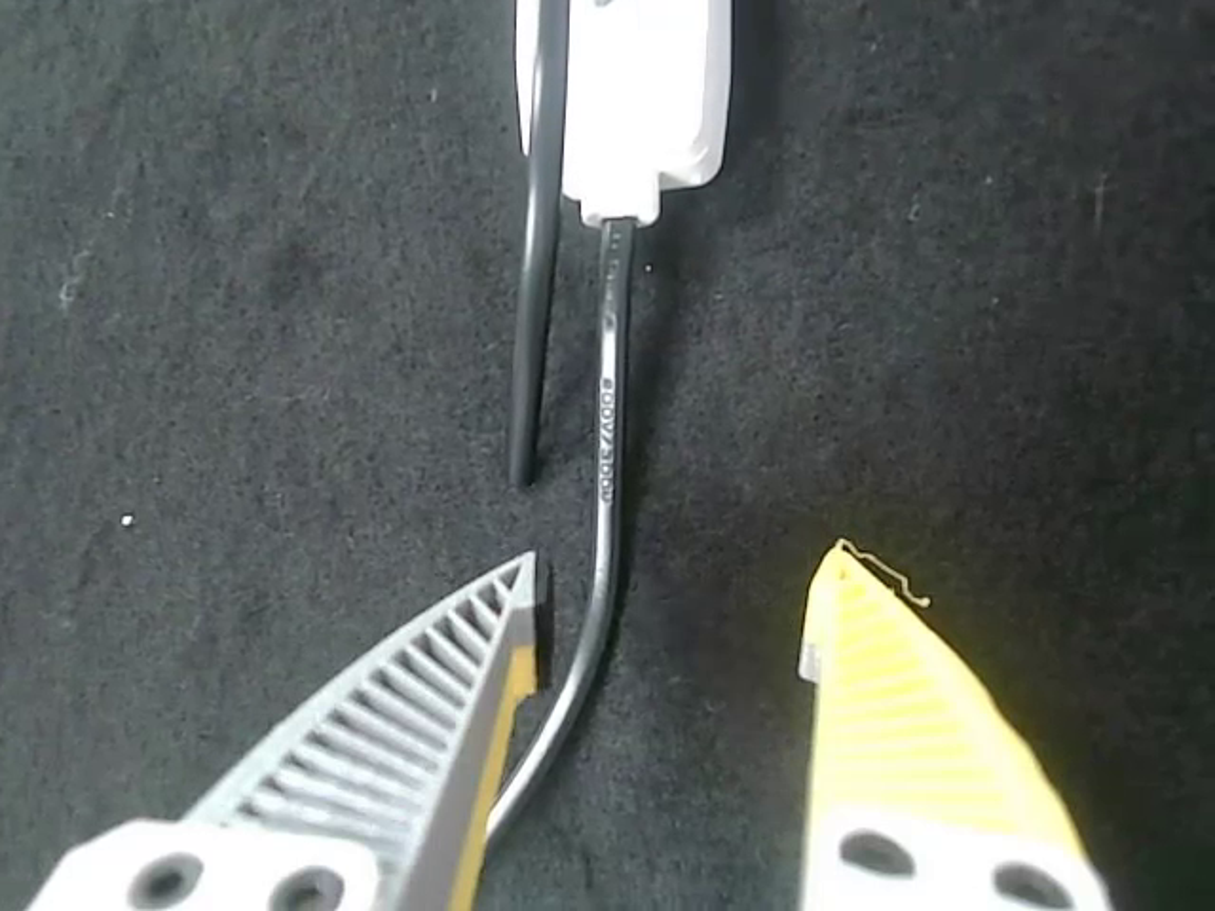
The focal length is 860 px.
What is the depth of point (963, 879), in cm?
7.1
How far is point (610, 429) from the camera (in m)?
0.137
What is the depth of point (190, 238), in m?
0.175
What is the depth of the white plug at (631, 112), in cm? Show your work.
True size ≈ 2.4 cm
Opposite edges: (566, 112), (726, 112)
Size in the image = 726 − 566 = 160 px
Depth = focal length × true size / size in the image = 860 × 2.4 / 160 = 12.9 cm
